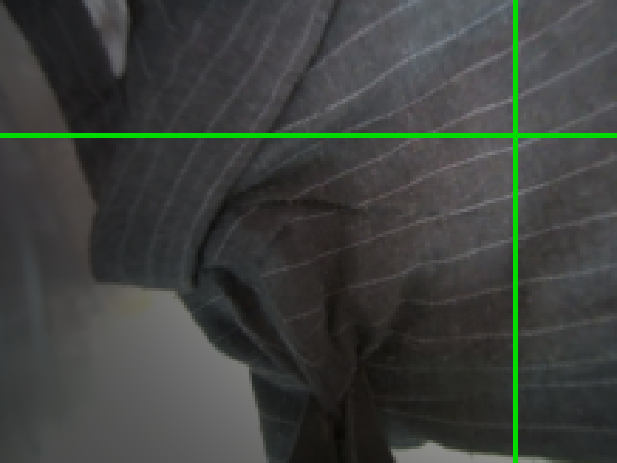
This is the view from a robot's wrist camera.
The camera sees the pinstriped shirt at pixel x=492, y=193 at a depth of 75 millimeters.
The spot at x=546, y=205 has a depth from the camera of 69 millimeters.
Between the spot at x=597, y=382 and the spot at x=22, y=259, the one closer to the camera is the spot at x=597, y=382.
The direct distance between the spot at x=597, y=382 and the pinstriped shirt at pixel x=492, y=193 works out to 59 millimeters.
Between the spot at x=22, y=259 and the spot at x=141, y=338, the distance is 93 millimeters.
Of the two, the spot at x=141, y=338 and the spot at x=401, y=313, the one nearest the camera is the spot at x=401, y=313.
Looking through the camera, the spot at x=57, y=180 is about 156 millimeters away.
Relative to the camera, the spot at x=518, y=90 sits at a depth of 70 millimeters.
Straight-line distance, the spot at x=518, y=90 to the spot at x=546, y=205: 31 millimeters.
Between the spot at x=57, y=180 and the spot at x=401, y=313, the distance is 183 millimeters.
